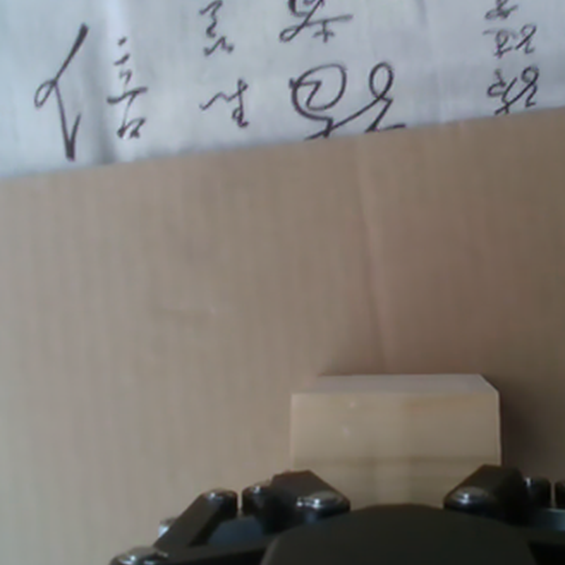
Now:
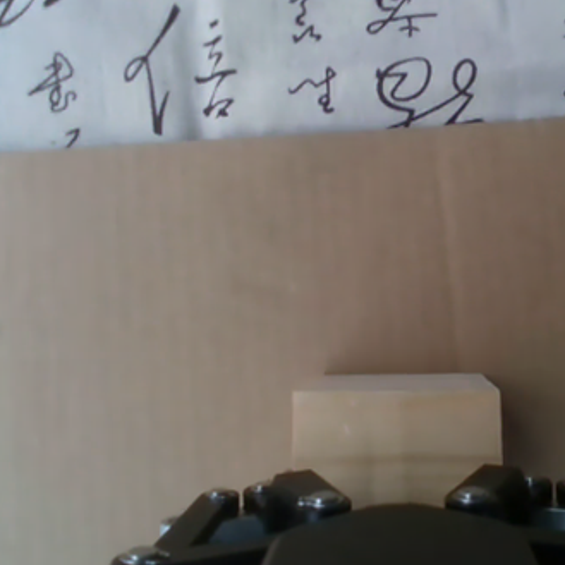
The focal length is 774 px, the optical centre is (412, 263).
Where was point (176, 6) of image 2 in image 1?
[84, 25]
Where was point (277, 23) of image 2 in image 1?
[187, 36]
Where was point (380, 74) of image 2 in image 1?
[293, 84]
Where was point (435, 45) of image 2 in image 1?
[351, 49]
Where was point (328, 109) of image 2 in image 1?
[243, 122]
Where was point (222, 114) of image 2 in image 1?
[134, 134]
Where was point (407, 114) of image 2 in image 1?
[326, 123]
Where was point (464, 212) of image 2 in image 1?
[387, 221]
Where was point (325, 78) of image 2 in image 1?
[237, 91]
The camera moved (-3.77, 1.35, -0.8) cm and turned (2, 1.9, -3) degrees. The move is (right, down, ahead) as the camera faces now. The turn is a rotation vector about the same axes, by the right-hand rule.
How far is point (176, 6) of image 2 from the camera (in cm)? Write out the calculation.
In image 1: (84, 25)
Lens distortion: small
With the camera's turn undone = (84, 25) rotated by (-2, -1.9, 3) degrees = (69, 34)
Disparity in x = 69 - 176 = -107 px
Pixels from centre = 69 - 412 = -343 px
Depth = (focal length · move right - pixels from centre · move ahead) / disparity = (774 · (-3.77) - (-343) · (-0.8)) / (-107) = (-2917.98 - 274.4) / (-107) = -3192.38 / (-107) = 29.8 cm
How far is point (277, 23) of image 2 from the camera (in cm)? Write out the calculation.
In image 1: (187, 36)
Lens distortion: small
With the camera's turn undone = (187, 36) rotated by (-2, -1.9, 3) degrees = (173, 51)
Disparity in x = 173 - 277 = -104 px
Pixels from centre = 173 - 412 = -239 px
Depth = (focal length · move right - pixels from centre · move ahead) / disparity = (774 · (-3.77) - (-239) · (-0.8)) / (-104) = (-2917.98 - 191.2) / (-104) = -3109.18 / (-104) = 29.9 cm
